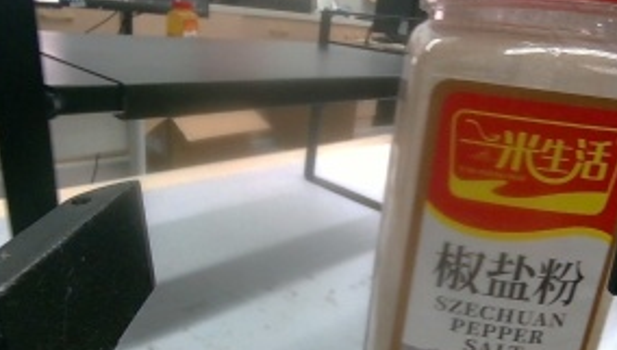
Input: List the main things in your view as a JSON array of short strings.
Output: ["container of Szechuan pepper salt", "black shelf", "white tabletop", "cardboard box", "small yellow container with a red top", "dark gripper part"]
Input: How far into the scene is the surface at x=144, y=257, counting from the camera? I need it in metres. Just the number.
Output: 0.092
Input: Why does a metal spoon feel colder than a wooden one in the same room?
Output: Metal conducts heat away from your hand faster than wood does, so it feels colder even at the same temperature.
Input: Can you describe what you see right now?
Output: I see a clear container of Szechuan pepper salt close up on the right, on a white tabletop with a black raised shelf behind it and a dark gripper part at the left edge.
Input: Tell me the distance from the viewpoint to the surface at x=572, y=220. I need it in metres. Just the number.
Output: 0.121
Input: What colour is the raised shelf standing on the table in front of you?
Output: The raised shelf is black.
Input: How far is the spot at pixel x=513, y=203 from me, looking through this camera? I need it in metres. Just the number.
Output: 0.121
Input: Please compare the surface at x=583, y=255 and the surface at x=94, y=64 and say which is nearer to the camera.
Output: surface at x=583, y=255
